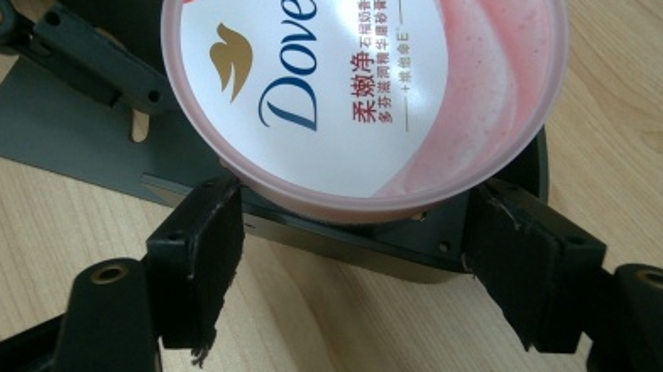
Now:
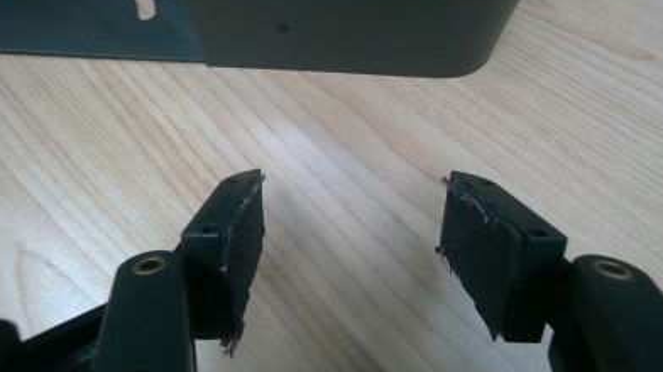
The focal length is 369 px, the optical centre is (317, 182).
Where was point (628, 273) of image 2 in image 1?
on the gripper
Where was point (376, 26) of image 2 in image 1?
[340, 248]
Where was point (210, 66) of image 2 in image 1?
hidden
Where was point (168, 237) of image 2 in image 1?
out of view
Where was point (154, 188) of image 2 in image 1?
hidden
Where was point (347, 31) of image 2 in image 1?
[312, 241]
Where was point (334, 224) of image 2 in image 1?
out of view
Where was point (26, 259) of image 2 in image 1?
out of view
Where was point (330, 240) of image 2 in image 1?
out of view
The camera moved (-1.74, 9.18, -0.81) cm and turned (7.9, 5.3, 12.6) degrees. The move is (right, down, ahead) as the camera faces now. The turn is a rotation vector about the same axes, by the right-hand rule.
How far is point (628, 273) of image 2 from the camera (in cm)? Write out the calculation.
In image 1: it moves with the camera, so can't triangulate
Depth by eye ≈ 6.0 cm
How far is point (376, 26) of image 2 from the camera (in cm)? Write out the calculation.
In image 1: (340, 248)
Lens distortion: small
Without the rotation = (340, 248) rotated by (-7.9, -5.3, -12.6) degrees = (326, 298)
Disparity in y = 298 - 26 = 272 px
Pixels from centre = 298 - 182 = 116 px
Depth = (focal length · move down - pixels from centre · move ahead) / disparity = (369 · 9.18 - 116 · (-0.81)) / 272 = (3387.42 - (-93.96)) / 272 = 3481.38 / 272 = 12.8 cm
